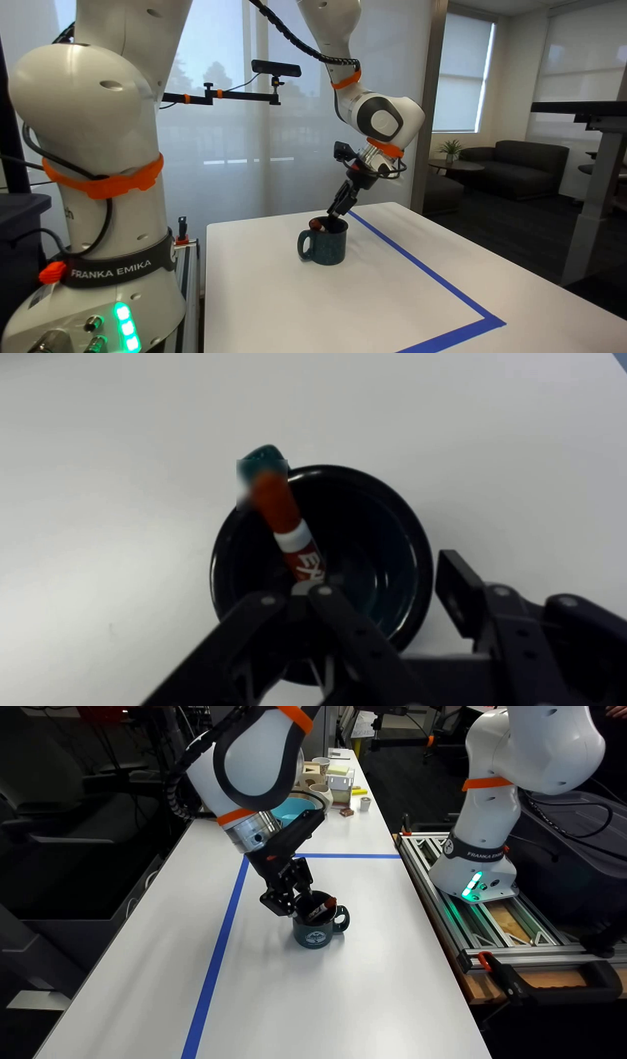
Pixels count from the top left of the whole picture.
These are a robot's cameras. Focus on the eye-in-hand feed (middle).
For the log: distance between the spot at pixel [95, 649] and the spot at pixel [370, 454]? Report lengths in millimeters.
235 millimeters.

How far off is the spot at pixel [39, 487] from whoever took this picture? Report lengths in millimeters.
277 millimeters.

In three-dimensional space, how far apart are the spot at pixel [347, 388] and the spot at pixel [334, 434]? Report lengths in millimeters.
42 millimeters.

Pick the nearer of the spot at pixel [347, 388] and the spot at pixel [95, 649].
The spot at pixel [95, 649].

